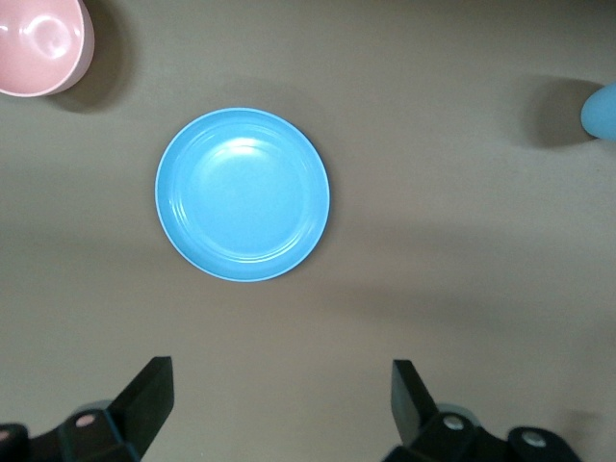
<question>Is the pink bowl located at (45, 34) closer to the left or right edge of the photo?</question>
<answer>left</answer>
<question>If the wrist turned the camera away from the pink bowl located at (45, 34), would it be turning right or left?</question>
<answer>right</answer>
